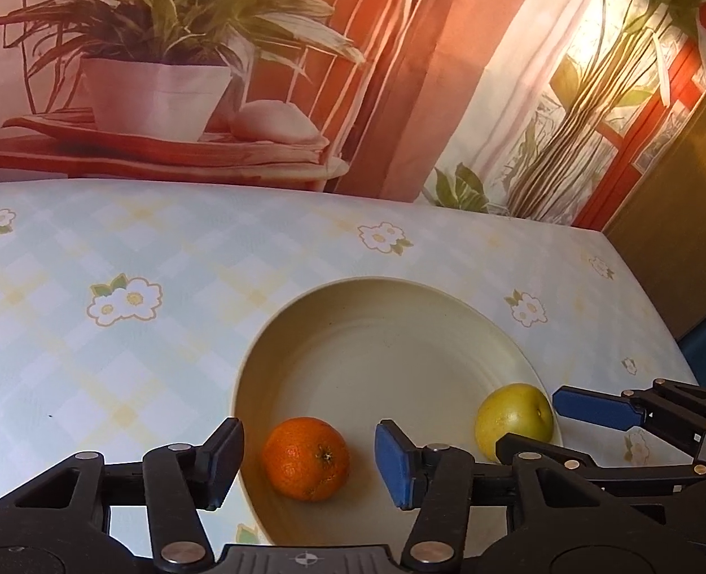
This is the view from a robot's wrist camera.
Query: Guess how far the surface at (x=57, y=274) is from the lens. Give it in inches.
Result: 8.4 inches.
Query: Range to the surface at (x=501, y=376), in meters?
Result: 0.260 meters.
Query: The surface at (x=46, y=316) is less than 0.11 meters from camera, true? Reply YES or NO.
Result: NO.
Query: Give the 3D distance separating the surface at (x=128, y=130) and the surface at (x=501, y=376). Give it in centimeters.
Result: 38.5 centimeters.
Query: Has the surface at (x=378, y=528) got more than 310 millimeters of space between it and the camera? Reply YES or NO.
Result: NO.
